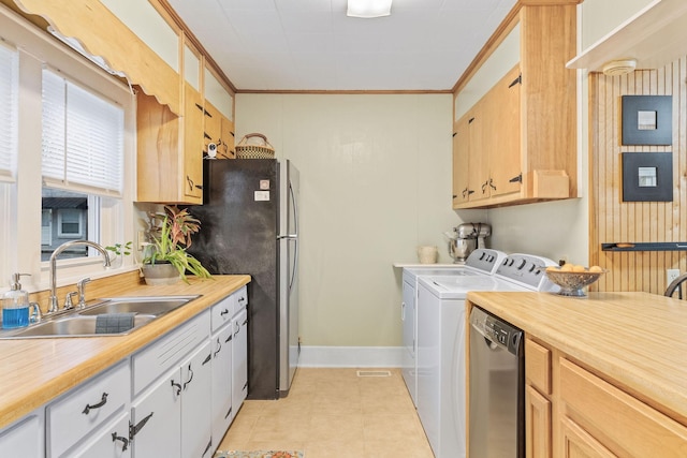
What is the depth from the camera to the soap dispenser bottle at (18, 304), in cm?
140.9
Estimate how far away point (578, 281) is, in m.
1.765
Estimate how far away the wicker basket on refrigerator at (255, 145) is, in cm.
303.3
